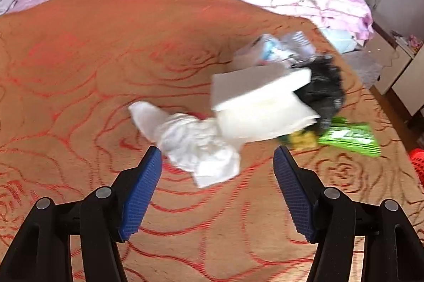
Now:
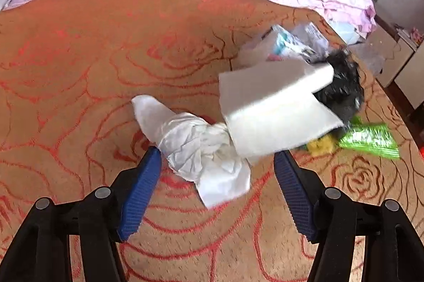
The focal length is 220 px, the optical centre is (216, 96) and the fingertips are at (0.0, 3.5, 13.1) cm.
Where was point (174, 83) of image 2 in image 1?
[174, 84]
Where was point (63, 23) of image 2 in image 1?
[71, 28]
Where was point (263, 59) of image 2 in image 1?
[253, 64]
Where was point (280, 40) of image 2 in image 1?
[268, 47]
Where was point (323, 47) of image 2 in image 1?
[310, 53]
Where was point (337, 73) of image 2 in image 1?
[319, 76]
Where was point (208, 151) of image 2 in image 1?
[202, 143]
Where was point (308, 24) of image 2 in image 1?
[296, 33]
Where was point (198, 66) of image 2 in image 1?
[196, 69]
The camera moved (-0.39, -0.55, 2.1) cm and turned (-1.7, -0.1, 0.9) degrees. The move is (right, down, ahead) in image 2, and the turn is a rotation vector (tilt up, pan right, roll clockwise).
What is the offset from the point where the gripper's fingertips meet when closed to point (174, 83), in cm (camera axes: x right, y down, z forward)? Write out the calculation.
Same point in image 1: (174, 84)
Lens distortion: small
Without the rotation = (174, 84) rotated by (1.7, 0.1, -0.9) degrees = (174, 78)
Parallax in y = 78 - 83 = -5 px, too small to triangulate
Estimated depth: about 16.7 cm
Right of the camera = (x - centre x) * depth / focal length = (174 - 216) * 16.7 / 220 = -3.2 cm
Down from the camera = (y - centre y) * depth / focal length = (83 - 96) * 16.7 / 220 = -1.0 cm
From the fingertips = (right, down, depth) - fingertips = (-3.2, -1.0, 16.7) - (0.0, 3.5, 13.1) = (-3.2, -4.5, 3.6) cm
If I closed now, would that point be between the fingertips? no
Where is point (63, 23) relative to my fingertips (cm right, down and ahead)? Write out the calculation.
Same point in image 1: (71, 28)
Lens distortion: too large to triangulate
Estimated depth: about 19.6 cm
Right of the camera: about -17.5 cm
Down from the camera: about -8.4 cm
From the fingertips = (right, down, depth) - fingertips = (-17.5, -8.4, 19.6) - (0.0, 3.5, 13.1) = (-17.5, -11.9, 6.5) cm
If I closed now, would that point be between the fingertips? no
